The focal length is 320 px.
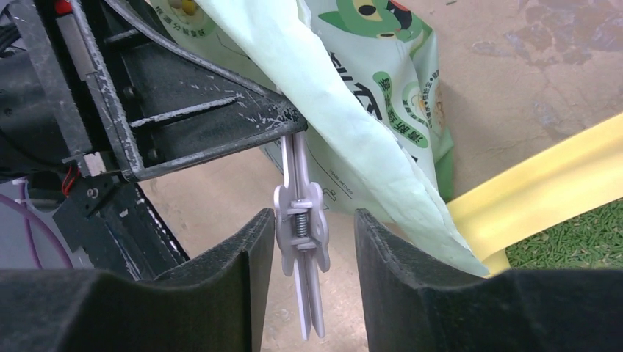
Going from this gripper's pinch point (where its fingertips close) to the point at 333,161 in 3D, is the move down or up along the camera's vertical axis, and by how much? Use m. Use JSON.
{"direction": "up", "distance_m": 0.027}

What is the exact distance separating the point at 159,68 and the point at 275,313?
264 millimetres

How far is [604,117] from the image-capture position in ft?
0.848

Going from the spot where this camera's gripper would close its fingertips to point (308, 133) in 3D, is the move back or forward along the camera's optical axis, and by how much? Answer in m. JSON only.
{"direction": "forward", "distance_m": 0.038}

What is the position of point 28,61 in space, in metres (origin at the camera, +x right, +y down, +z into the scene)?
(-0.131, -0.054, 0.143)

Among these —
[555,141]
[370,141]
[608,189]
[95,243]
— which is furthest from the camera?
[95,243]

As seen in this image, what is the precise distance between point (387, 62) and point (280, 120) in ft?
0.303

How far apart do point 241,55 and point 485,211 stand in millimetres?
185

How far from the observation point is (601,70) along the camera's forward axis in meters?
0.262

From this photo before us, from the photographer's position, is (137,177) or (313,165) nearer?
(137,177)

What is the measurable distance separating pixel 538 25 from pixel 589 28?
37mm

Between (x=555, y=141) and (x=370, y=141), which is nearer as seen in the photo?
(x=370, y=141)

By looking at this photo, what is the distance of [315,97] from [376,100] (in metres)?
0.078

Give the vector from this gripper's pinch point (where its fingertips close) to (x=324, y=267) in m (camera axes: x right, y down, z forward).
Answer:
(0.005, 0.027, 0.007)

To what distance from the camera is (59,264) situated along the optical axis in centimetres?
41.8

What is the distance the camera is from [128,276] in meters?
0.381

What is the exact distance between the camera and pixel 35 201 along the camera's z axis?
0.444 m

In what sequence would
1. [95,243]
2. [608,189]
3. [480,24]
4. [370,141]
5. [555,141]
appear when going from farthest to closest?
[95,243]
[480,24]
[555,141]
[608,189]
[370,141]

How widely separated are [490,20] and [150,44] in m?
0.292

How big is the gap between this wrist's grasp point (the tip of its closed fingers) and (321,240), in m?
0.014

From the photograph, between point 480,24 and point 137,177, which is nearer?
point 137,177

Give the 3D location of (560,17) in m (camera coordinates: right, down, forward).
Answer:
(0.212, -0.143, 0.275)

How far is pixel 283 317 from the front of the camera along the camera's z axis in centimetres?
32.5

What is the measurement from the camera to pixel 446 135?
25.8 cm

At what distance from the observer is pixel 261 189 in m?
0.347

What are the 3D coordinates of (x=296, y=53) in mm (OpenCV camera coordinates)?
(-8, -47, 118)

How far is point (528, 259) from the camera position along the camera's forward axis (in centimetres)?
25.8
